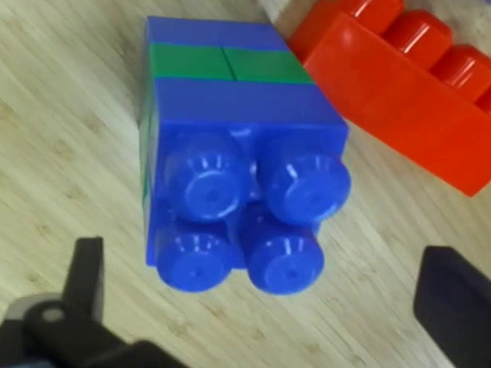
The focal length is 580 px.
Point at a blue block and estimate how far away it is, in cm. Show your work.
Pixel: (170, 30)
Opposite edges: (145, 29), (281, 37)
Size in the image = sqrt((281 - 145)^2 + (37 - 29)^2) = 136 px
True size ≈ 6.3 cm
Distance from the camera = focal length * true size / size in the image = 580 * 6.3 / 136 = 26.9 cm
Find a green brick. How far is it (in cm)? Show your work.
Pixel: (257, 65)
Opposite edges: (230, 64), (303, 67)
Size in the image = sqrt((303 - 230)^2 + (67 - 64)^2) = 73 px
True size ≈ 3.0 cm
Distance from the camera = focal length * true size / size in the image = 580 * 3.0 / 73 = 23.8 cm
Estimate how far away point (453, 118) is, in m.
0.287
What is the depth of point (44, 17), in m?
0.283
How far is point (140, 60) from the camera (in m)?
0.298
